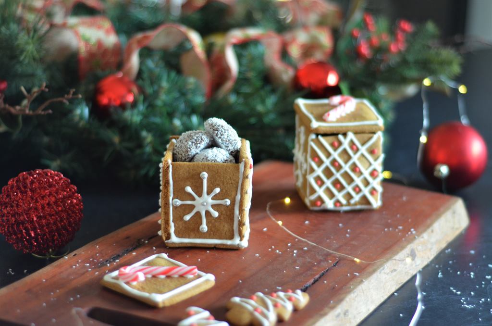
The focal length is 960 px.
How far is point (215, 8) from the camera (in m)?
1.00
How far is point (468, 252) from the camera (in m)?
0.76
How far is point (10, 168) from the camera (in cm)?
88.8
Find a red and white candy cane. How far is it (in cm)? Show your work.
Location: (154, 271)
Opposite edges: (118, 273), (197, 269)
Size in the image = sqrt((197 - 118)^2 + (273 - 269)^2) = 79 px
True size ≈ 5.4 cm
Distance from the camera = focal length * true size / size in the image = 960 * 5.4 / 79 = 65.6 cm
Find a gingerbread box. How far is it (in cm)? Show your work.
Location: (338, 154)
Opposite edges: (331, 97), (345, 209)
Size in the image = sqrt((345 - 331)^2 + (209 - 97)^2) = 113 px
True size ≈ 9.1 cm
Distance from the camera = focal length * true size / size in the image = 960 * 9.1 / 113 = 77.3 cm
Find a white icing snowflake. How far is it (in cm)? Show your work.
Location: (202, 203)
Opposite edges: (187, 220), (215, 188)
Size in the image = sqrt((215 - 187)^2 + (220 - 188)^2) = 43 px
True size ≈ 3.1 cm
Distance from the camera = focal length * true size / size in the image = 960 * 3.1 / 43 = 69.2 cm
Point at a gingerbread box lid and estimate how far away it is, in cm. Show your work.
Location: (339, 115)
Opposite edges: (295, 110), (382, 119)
Size in the image = sqrt((382 - 295)^2 + (119 - 110)^2) = 87 px
True size ≈ 7.0 cm
Distance from the camera = focal length * true size / size in the image = 960 * 7.0 / 87 = 77.2 cm
